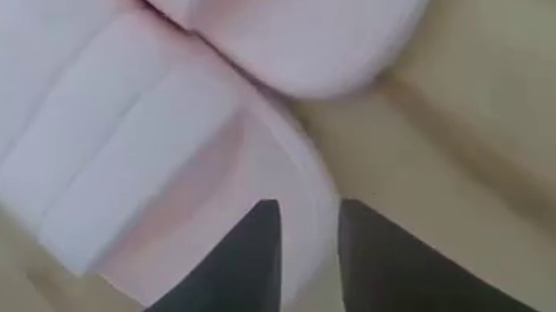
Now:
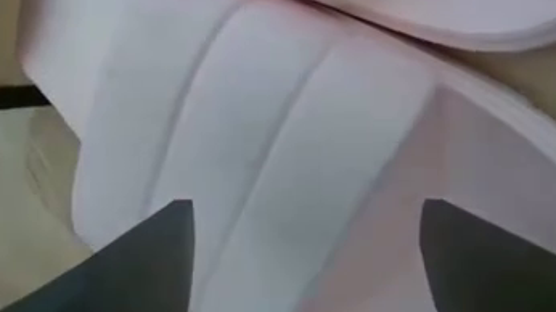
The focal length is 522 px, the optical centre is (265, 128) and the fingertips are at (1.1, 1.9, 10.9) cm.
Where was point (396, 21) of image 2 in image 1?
[229, 52]
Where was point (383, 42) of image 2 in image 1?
[215, 66]
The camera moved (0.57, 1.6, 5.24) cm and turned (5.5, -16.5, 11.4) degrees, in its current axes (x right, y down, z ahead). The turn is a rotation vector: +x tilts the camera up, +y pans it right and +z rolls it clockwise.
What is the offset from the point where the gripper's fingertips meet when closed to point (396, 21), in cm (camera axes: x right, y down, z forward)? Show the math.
Same point in image 1: (229, 52)
Lens distortion: small
Without the rotation = (229, 52) rotated by (-5.5, 16.5, -11.4) degrees = (370, 95)
Shift in y = 95 - 21 = 74 px
Pixels from centre = 95 - 128 = -33 px
Depth = (focal length × move down - pixels from centre × move ahead) / shift = (522 × 1.6 - (-33) × 5.24) / 74 = (835.2 - (-172.92)) / 74 = 1008.12 / 74 = 13.6 cm
Right of the camera = (x - centre x) × depth / focal length = (396 - 265) × 13.6 / 522 = 3.4 cm
Down from the camera = (y - centre y) × depth / focal length = (21 - 128) × 13.6 / 522 = -2.8 cm
From the fingertips = (right, down, depth) - fingertips = (3.4, -2.8, 13.6) - (1.1, 1.9, 10.9) = (2.3, -4.7, 2.7) cm
Between the fingers? no
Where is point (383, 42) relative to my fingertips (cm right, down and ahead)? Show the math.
Same point in image 1: (215, 66)
Lens distortion: small
Without the rotation = (215, 66) rotated by (-5.5, 16.5, -11.4) degrees = (359, 112)
Shift in y = 112 - 42 = 70 px
Pixels from centre = 112 - 128 = -16 px
Depth = (focal length × move down - pixels from centre × move ahead) / shift = (522 × 1.6 - (-16) × 5.24) / 70 = (835.2 - (-83.84)) / 70 = 919.04 / 70 = 13.1 cm
Right of the camera = (x - centre x) × depth / focal length = (383 - 265) × 13.1 / 522 = 3.0 cm
Down from the camera = (y - centre y) × depth / focal length = (42 - 128) × 13.1 / 522 = -2.2 cm
From the fingertips = (right, down, depth) - fingertips = (3.0, -2.2, 13.1) - (1.1, 1.9, 10.9) = (1.9, -4.1, 2.2) cm
Between the fingers? no
